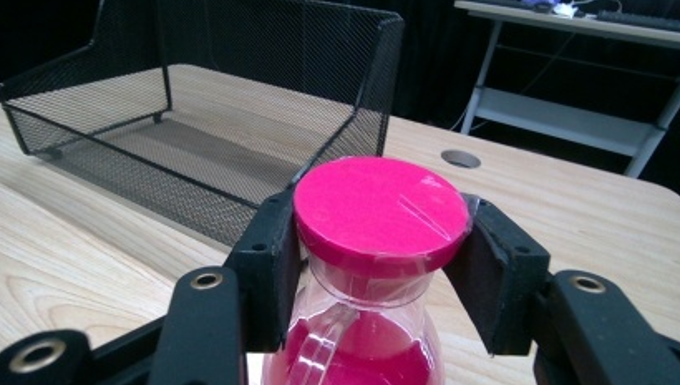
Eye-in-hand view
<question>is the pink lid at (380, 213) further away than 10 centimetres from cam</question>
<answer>no</answer>
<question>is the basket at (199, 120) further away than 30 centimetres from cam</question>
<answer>yes</answer>
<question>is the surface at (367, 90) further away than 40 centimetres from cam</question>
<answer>no</answer>
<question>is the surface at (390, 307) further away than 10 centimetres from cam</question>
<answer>no</answer>
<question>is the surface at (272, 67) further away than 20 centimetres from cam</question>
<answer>yes</answer>
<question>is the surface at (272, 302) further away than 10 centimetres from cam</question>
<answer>no</answer>
